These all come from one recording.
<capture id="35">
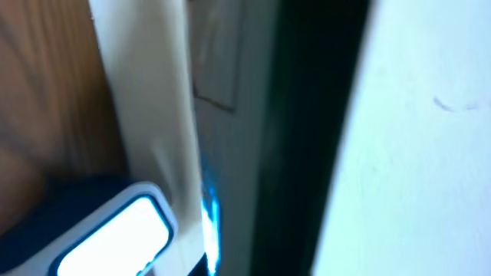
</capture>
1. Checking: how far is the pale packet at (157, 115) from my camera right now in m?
0.259 m
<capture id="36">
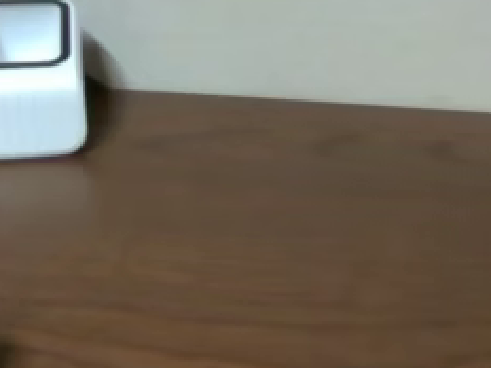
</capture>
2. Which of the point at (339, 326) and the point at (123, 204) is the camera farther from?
The point at (123, 204)
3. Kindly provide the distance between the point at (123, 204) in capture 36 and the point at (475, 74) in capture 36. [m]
0.328 m
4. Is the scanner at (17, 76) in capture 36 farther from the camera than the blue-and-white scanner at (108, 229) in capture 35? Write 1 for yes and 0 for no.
1
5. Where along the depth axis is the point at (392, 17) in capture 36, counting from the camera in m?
0.573 m
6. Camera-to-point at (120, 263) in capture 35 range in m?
0.202 m
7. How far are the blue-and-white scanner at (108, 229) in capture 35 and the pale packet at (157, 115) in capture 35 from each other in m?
0.118 m
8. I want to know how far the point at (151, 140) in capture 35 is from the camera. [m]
0.273 m
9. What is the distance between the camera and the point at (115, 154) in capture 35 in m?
0.281 m
